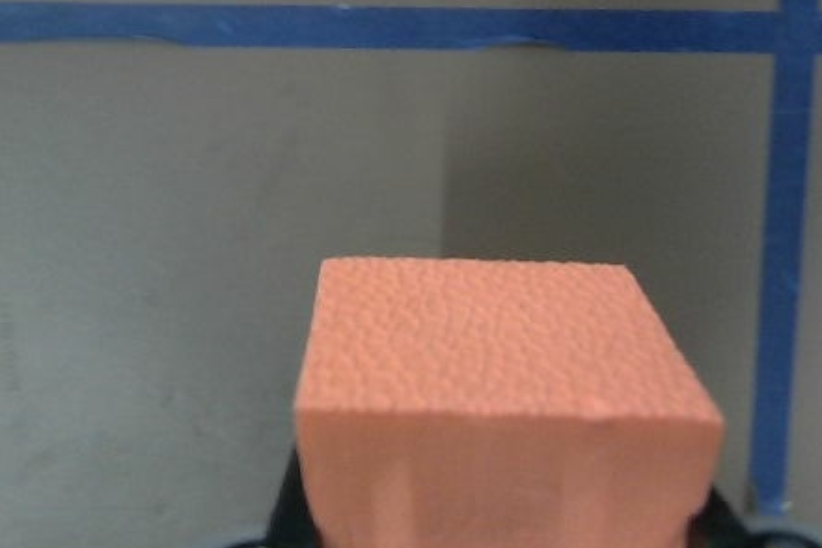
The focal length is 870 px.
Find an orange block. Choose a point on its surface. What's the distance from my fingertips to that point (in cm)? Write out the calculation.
Where the fingertips would meet: at (483, 472), depth ≈ 16.0 cm
Orange block: at (509, 429), depth ≈ 11.7 cm
Forward = object depth - fingertip depth = 11.7 - 16.0 = -4.3 cm
Right of the fingertips ≈ 0.0 cm
Down from the fingertips ≈ -2.1 cm
Straight-line distance = sqrt(forward^2 + right^2 + down^2) = sqrt((-4.3)^2 + 0.0^2 + (-2.1)^2) = 4.8 cm
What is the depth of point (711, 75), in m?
0.205
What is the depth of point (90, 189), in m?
0.209
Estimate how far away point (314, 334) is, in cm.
13.5
